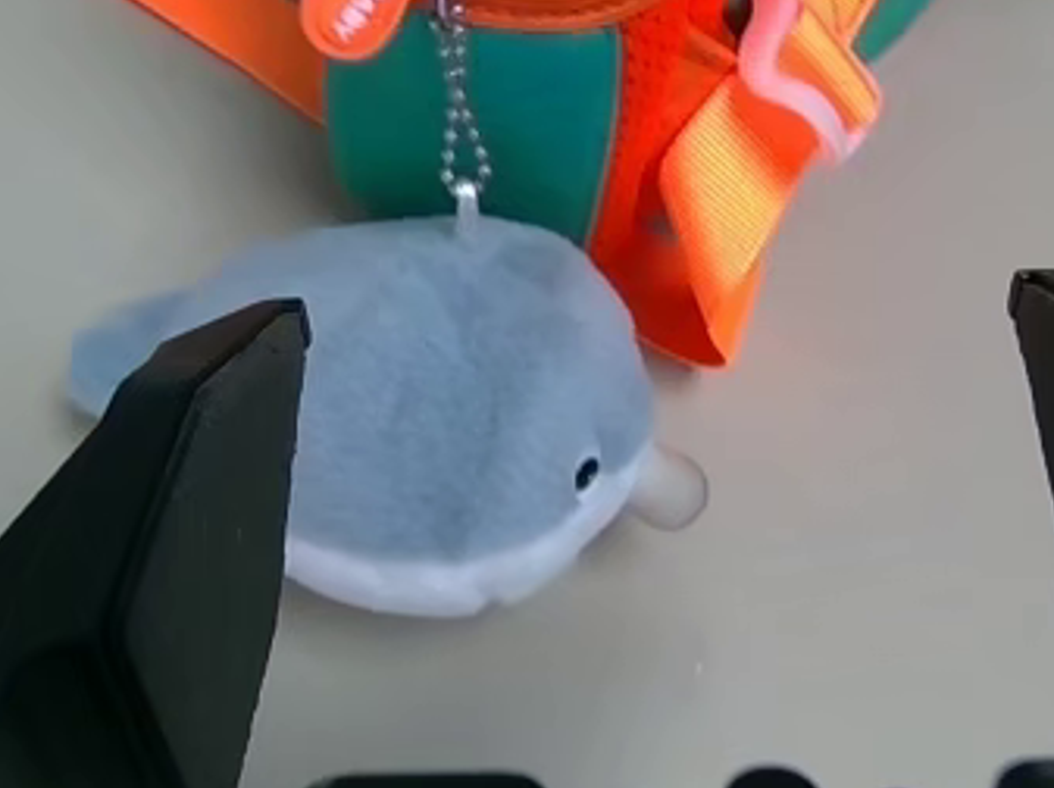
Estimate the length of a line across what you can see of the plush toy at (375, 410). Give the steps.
Real span: about 7.5 cm
Edge pixels: (298, 236), (465, 613)
Span in the image = sqrt((465 - 298)^2 + (613 - 236)^2) = 412 px
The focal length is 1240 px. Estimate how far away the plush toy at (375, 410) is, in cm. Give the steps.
Depth = focal length * real span / span in the image = 1240 * 7.5 / 412 = 22.6 cm
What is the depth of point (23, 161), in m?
0.26
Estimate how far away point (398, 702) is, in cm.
22.2
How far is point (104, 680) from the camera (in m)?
0.08
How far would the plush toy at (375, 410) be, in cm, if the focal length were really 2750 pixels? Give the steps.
Depth = focal length * real span / span in the image = 2750 * 7.5 / 412 = 50.1 cm
